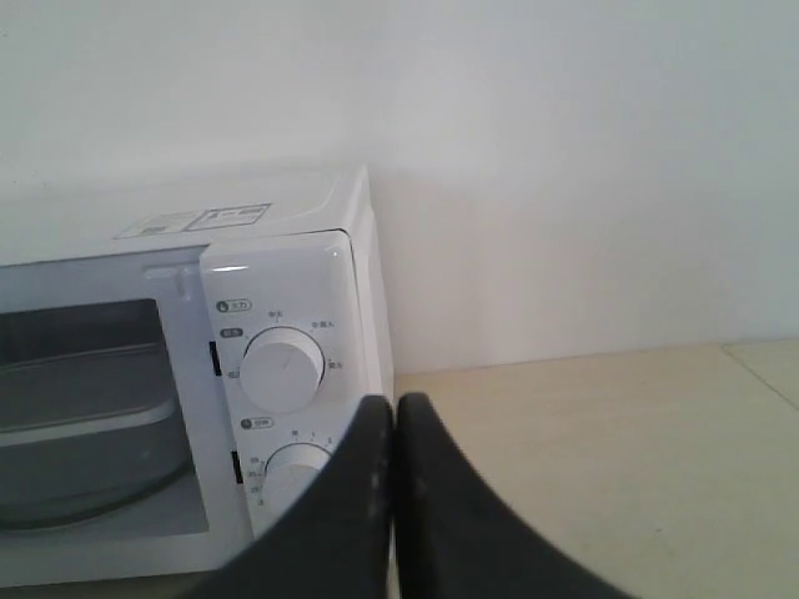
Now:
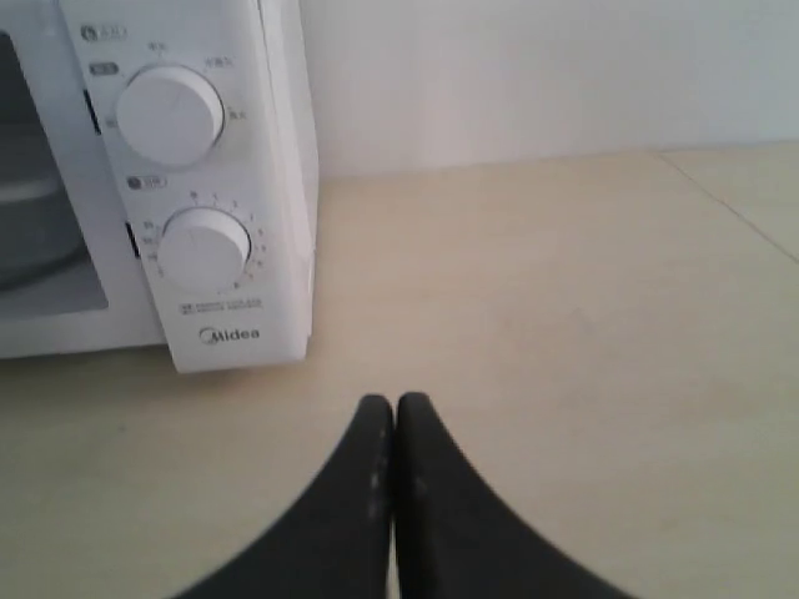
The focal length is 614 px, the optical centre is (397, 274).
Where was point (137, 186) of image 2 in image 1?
[249, 426]
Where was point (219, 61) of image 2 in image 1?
[323, 324]
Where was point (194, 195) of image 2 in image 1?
[295, 433]
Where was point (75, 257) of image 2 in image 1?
[178, 473]
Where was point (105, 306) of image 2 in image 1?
[206, 529]
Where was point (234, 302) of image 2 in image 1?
hidden
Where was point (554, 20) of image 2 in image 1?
[608, 232]
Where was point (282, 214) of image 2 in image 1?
hidden
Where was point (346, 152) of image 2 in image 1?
[419, 352]
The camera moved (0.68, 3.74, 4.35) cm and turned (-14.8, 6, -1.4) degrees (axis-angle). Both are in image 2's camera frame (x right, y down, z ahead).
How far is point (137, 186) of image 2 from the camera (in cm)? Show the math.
Match in image 1: (249, 426)
Lens distortion: small
Without the rotation = (249, 426) rotated by (14.8, -6, 1.4) degrees = (182, 262)
Shift in y = 262 - 186 = 76 px
Pixels from centre = 262 - 274 = -12 px
Depth = (focal length · move down - pixels from centre · move ahead) / shift = (614 · 3.74 - (-12) · 4.35) / 76 = (2296.36 - (-52.2)) / 76 = 2348.56 / 76 = 30.9 cm
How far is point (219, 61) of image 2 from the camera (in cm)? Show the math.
Match in image 1: (323, 324)
Lens distortion: small
Without the rotation = (323, 324) rotated by (14.8, -6, 1.4) degrees = (256, 161)
Shift in y = 161 - 61 = 100 px
Pixels from centre = 161 - 274 = -113 px
Depth = (focal length · move down - pixels from centre · move ahead) / shift = (614 · 3.74 - (-113) · 4.35) / 100 = (2296.36 - (-491.55)) / 100 = 2787.91 / 100 = 27.9 cm
